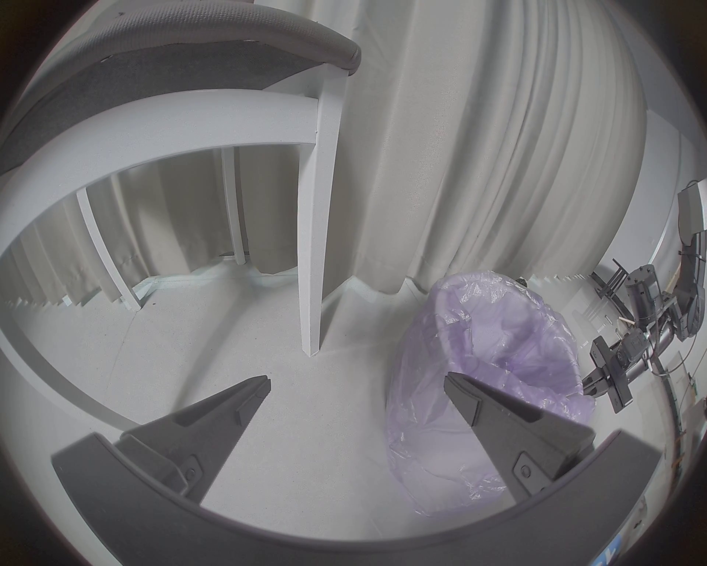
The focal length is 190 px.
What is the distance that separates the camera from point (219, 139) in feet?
0.28

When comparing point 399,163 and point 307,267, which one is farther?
point 399,163

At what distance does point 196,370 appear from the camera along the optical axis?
0.941ft

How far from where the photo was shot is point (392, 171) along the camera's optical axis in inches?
14.29

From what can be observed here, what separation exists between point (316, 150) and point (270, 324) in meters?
0.37

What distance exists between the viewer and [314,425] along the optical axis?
272 millimetres

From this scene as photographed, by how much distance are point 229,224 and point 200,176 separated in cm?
14.7

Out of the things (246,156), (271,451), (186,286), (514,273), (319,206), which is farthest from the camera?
(514,273)

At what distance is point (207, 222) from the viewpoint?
0.42 m

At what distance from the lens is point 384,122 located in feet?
1.00

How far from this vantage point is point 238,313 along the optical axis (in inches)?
16.27

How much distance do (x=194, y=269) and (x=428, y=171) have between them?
2.084ft

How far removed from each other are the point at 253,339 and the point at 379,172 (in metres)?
0.45

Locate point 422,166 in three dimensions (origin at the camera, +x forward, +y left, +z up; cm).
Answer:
(32.8, -13.6, 23.2)

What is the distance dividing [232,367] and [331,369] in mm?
198

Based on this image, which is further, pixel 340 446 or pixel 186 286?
pixel 186 286

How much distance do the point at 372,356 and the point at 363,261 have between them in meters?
0.25

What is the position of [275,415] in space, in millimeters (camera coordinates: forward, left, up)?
(272, 134, -224)

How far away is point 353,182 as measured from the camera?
0.34m

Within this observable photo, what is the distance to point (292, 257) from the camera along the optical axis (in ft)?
1.67

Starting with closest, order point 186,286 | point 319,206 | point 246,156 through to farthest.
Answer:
point 319,206 < point 246,156 < point 186,286

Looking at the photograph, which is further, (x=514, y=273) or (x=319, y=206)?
(x=514, y=273)

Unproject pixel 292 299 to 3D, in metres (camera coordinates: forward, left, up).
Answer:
(0.478, 0.158, -0.042)
